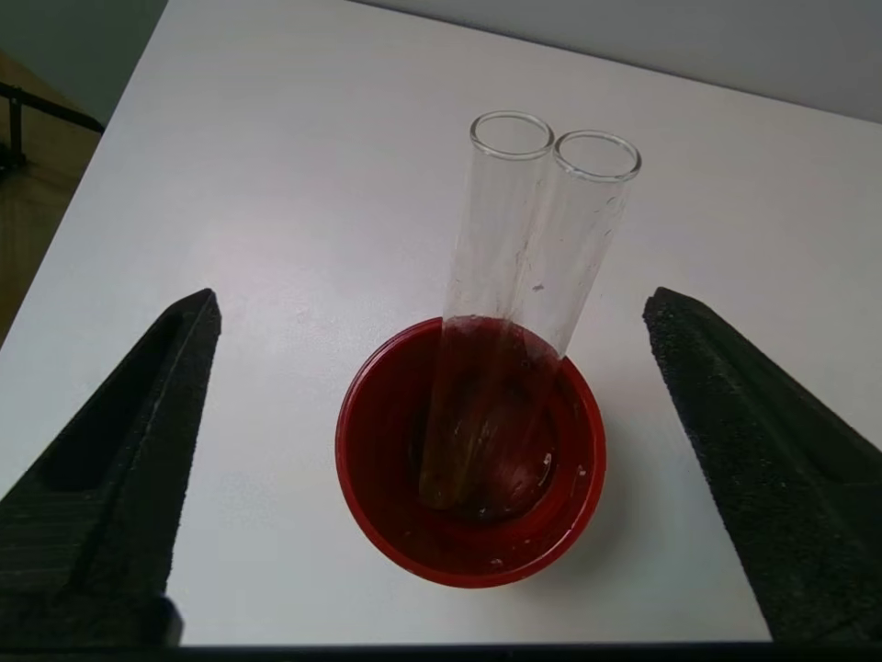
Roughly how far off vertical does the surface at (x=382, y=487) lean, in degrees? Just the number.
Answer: 7
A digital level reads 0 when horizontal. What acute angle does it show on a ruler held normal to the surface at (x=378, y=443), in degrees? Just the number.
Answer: 10
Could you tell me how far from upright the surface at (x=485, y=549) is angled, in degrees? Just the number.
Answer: 7
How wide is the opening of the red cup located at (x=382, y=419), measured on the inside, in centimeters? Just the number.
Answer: 7
